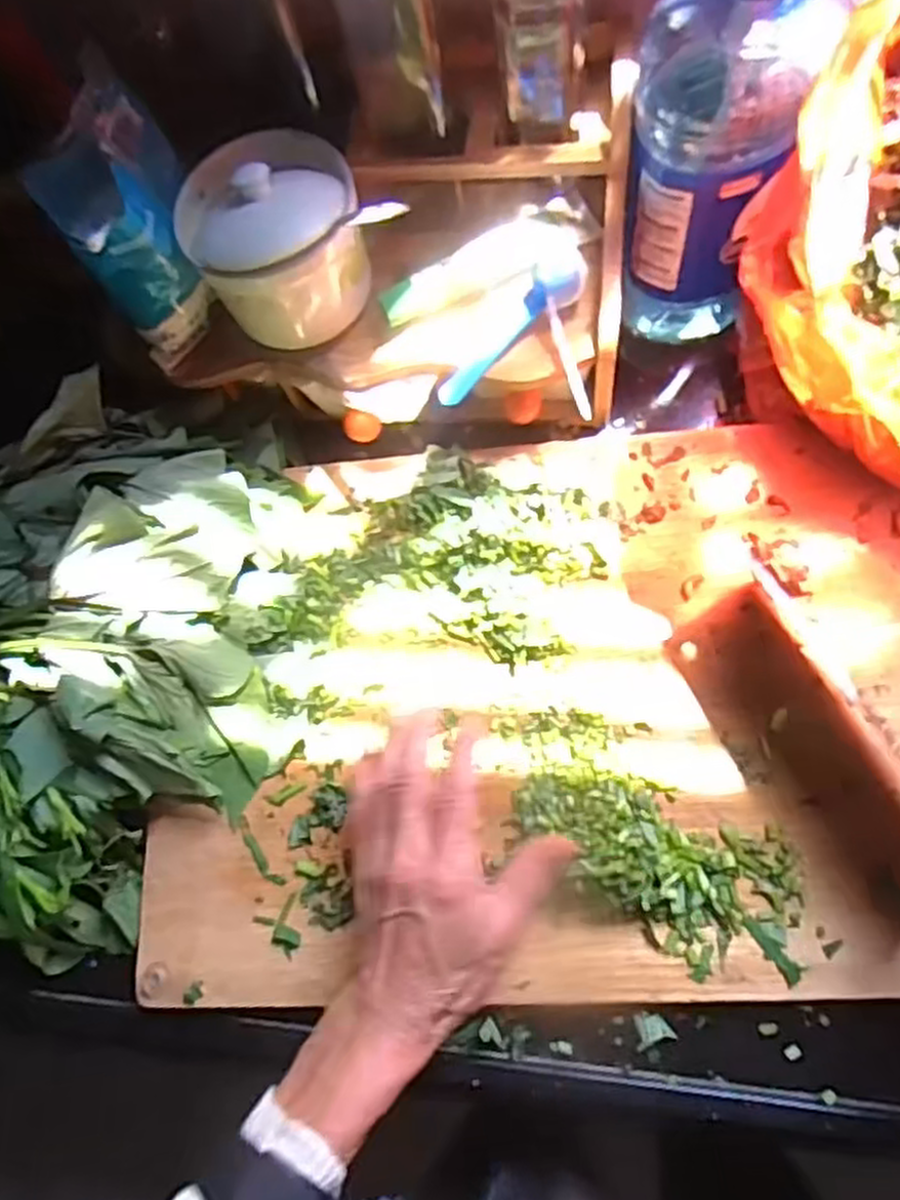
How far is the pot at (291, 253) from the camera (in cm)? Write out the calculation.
Edges: (191, 171), (363, 310)
Physical span ≈ 13.0 cm
Span in the image = √((363 − 191)² + (310 − 171)²) = 221 px
Focal length ≈ 800 px
Depth = focal length × physical span ÷ span in the image = 800 × 13.0 ÷ 221 = 47.1 cm
